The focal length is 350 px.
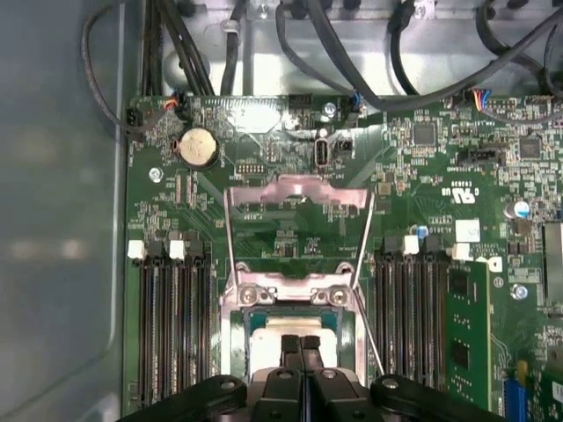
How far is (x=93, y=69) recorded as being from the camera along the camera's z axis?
6.32 inches

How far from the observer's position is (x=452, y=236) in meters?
0.187

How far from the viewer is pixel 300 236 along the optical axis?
18.7 cm

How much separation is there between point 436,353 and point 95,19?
231 millimetres

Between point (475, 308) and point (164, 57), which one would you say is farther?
point (164, 57)

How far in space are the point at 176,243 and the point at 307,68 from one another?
0.100 meters

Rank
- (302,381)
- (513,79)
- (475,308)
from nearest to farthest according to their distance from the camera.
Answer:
(302,381)
(475,308)
(513,79)

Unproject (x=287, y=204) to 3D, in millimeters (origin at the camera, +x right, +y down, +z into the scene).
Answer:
(4, -6, 188)

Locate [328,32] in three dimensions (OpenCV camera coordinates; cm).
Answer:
(1.9, -7.1, 13.6)

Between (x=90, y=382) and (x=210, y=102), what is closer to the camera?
(x=90, y=382)

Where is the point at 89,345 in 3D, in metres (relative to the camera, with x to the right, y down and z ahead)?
(-0.087, 0.060, 0.157)

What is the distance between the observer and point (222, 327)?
182mm

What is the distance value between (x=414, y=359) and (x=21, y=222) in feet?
0.605

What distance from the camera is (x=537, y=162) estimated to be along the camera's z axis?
0.188m

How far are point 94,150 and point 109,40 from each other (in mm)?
59

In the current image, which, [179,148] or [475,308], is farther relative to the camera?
[179,148]

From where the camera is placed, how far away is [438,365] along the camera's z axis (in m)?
0.178

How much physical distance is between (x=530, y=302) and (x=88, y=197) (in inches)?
9.02

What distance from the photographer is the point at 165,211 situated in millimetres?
188

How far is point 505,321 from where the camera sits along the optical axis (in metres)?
0.183

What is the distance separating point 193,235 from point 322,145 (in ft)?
0.272

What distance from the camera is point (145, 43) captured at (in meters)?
0.208

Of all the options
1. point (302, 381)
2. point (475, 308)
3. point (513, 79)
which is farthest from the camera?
point (513, 79)
